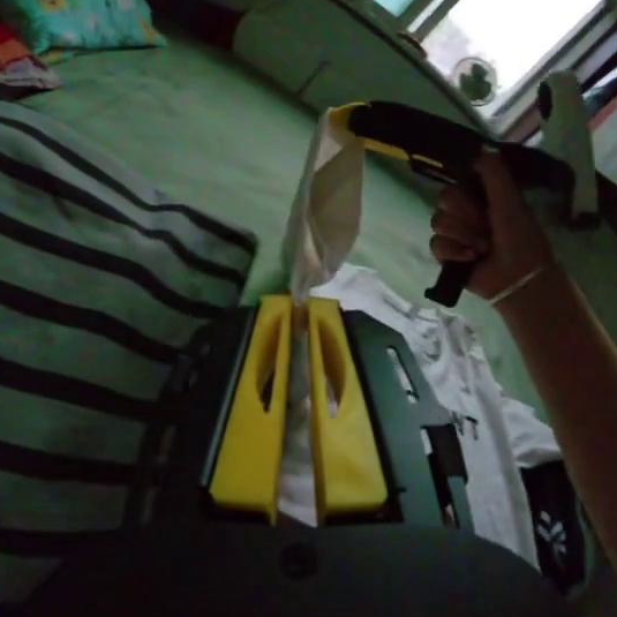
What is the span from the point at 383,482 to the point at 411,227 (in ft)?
4.217

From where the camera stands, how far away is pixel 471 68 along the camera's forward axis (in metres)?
1.471

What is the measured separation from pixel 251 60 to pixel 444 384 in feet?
5.526

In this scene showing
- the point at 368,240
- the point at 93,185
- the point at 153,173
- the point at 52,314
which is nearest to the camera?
the point at 52,314

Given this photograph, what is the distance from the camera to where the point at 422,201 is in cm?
166.2

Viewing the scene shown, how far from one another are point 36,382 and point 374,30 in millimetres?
1860

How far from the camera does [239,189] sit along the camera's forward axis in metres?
0.637

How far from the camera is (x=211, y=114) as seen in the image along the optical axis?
2.551 feet

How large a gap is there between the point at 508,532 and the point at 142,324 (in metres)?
0.762

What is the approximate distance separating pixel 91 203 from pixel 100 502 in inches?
8.49

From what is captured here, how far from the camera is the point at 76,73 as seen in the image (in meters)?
0.541

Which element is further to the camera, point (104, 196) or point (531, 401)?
point (531, 401)

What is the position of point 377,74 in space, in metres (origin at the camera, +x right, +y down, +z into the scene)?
(0.354, -1.202, 1.404)

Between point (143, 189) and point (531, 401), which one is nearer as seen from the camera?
point (143, 189)

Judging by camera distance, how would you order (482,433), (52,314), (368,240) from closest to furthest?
(52,314) < (482,433) < (368,240)

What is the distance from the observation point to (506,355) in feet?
3.536

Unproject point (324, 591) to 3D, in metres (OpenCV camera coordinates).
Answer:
(0.003, 0.046, 0.041)

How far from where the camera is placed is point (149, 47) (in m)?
0.845

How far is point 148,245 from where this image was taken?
0.795ft

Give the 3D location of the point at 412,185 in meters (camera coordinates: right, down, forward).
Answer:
(0.593, -0.709, 1.740)

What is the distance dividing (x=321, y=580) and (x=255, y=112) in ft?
3.856

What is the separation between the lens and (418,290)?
3.004 ft

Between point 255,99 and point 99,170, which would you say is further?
point 255,99
